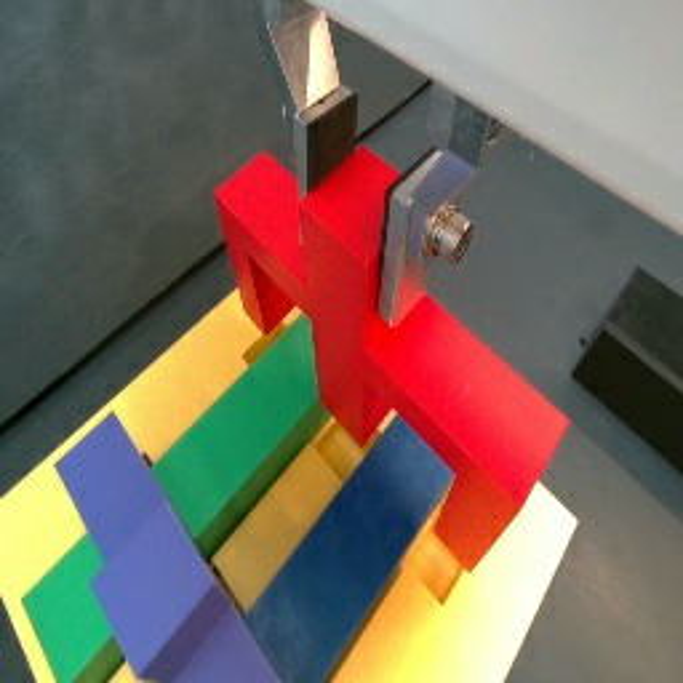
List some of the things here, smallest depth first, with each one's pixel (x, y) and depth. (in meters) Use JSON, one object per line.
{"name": "green block", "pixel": [62, 609], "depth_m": 0.176}
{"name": "dark blue block", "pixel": [305, 622], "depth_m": 0.178}
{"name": "dark blue block", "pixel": [108, 478], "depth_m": 0.186}
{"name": "yellow board", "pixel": [436, 622], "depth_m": 0.205}
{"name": "green block", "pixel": [214, 476], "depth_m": 0.205}
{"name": "yellow board", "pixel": [284, 516], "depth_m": 0.224}
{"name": "black block", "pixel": [633, 364], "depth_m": 0.289}

